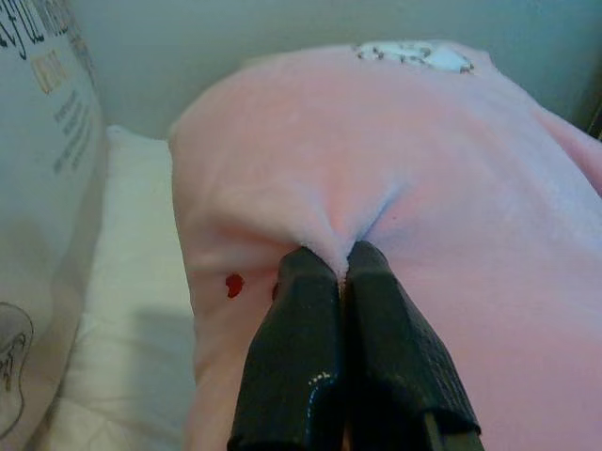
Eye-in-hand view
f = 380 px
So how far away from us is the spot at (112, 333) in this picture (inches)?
16.4 inches
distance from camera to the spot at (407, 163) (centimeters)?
12.5 centimeters
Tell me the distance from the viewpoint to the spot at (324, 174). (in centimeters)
11.6 centimeters
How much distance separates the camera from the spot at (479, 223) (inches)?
4.9 inches
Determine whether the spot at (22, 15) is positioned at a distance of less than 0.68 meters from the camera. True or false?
True
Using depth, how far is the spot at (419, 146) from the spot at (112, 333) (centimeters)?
40.3 centimeters
